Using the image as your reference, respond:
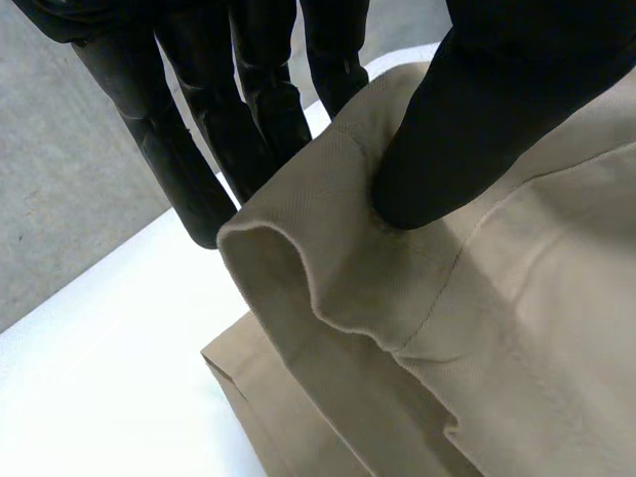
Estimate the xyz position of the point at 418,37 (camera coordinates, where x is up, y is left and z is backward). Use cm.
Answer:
(54.5, -27.1, -108.7)

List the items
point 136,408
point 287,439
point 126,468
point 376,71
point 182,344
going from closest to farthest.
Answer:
point 287,439 < point 126,468 < point 136,408 < point 182,344 < point 376,71

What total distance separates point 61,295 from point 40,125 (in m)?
0.26

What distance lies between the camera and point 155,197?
0.72 metres

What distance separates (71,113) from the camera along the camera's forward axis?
0.61m

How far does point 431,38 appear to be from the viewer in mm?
1124

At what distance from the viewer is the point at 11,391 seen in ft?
1.52

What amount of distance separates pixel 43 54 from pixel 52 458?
538 mm

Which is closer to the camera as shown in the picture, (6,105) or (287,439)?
(287,439)

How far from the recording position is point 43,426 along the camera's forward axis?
388 millimetres

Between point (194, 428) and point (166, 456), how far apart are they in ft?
0.09

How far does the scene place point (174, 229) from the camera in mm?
651

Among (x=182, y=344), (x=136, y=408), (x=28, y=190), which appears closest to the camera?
(x=136, y=408)

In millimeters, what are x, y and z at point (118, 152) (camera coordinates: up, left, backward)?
(143, 331, -667)

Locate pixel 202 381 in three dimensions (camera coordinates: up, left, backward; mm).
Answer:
(-124, 100, -348)

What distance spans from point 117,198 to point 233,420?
51.1cm

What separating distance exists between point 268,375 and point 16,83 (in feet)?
1.85

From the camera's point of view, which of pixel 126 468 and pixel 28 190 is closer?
pixel 126 468

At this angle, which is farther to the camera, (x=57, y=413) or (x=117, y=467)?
(x=57, y=413)

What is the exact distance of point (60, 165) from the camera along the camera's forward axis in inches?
24.33

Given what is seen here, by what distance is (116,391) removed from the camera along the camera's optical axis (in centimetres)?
38.4

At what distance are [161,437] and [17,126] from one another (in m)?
0.51

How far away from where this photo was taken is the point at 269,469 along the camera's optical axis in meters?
0.26
